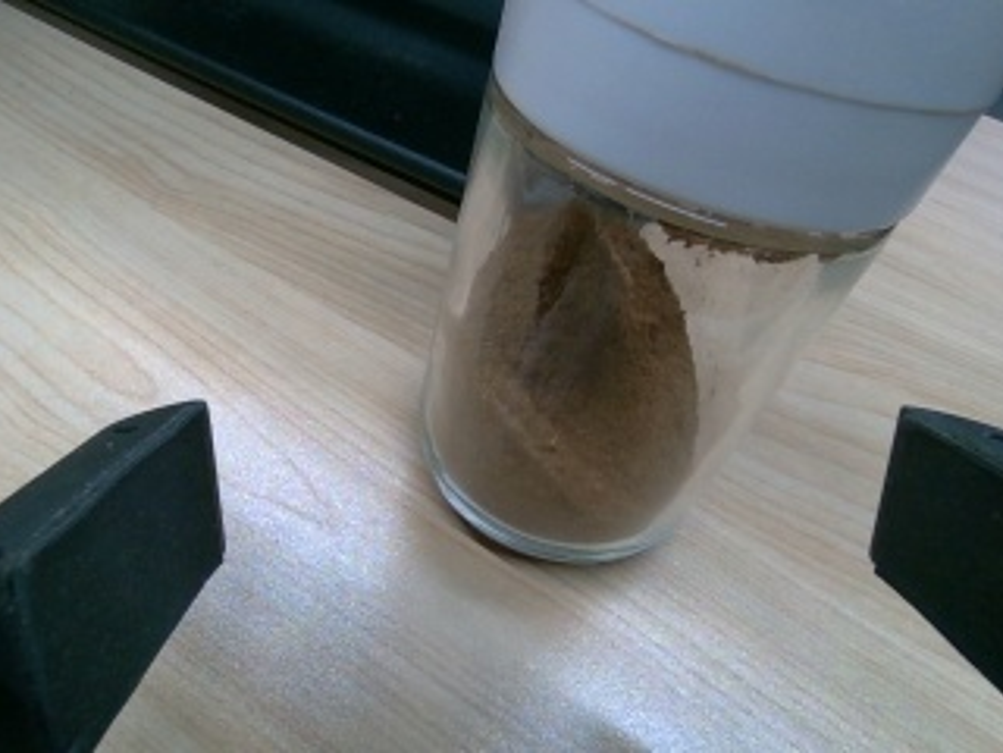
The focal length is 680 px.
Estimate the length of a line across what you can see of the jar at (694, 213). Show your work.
Physical size ~ 5.5 cm
Endpoints: (497, 68), (830, 313)
Apparent size = sqrt((830 - 497)**2 + (313 - 68)**2) = 413 px
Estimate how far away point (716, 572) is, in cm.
14.2
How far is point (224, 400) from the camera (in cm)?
14.7
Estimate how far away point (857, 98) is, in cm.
6.4
